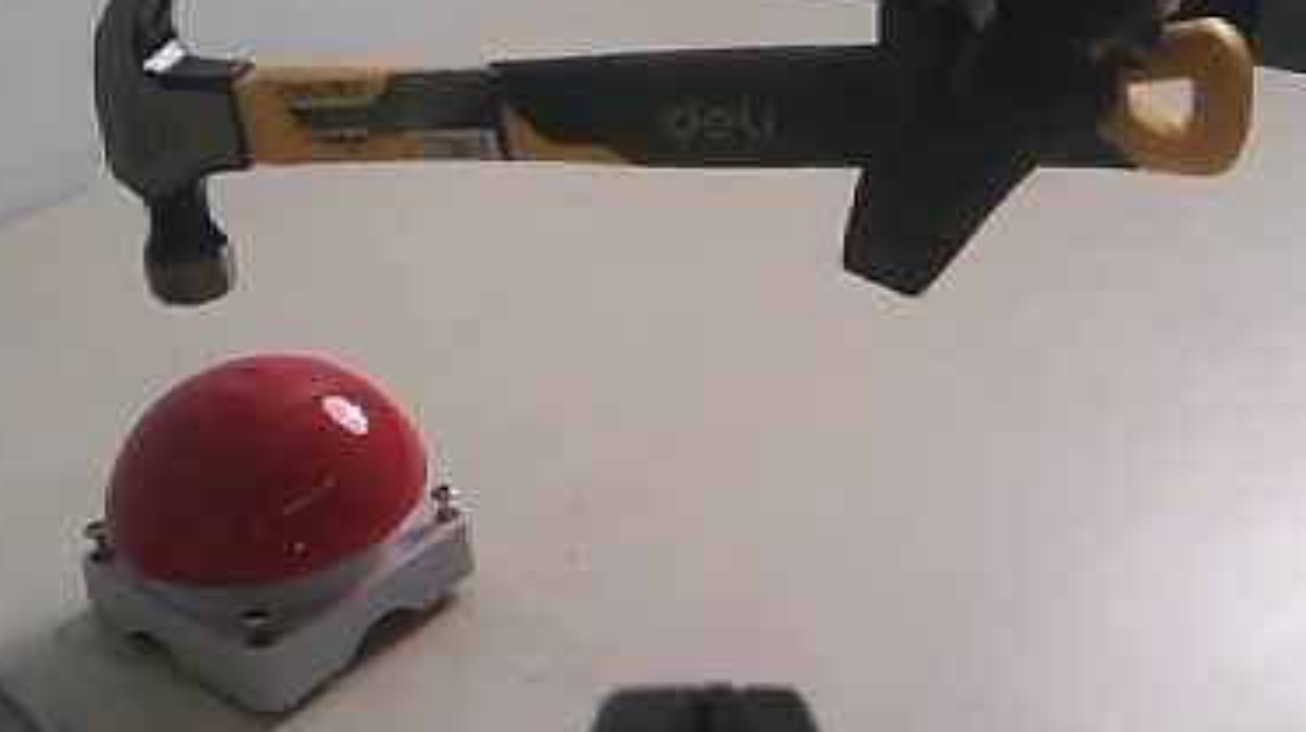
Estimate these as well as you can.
Q1. If you cropped rows off the bottom of the photo one at a time, which of the handle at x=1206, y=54 or the red button at x=271, y=467 would disappear first?
A1. the red button

Q2. If the handle were spun around to face directly away from the red button at x=271, y=467, which side of the picture would it be facing, right or left?
A2. right

Q3. A robot computes the horizontal offset from the handle to the red button at x=271, y=467 in image pixels, with x increasing rightward. Is that offset positive or negative?
A3. negative

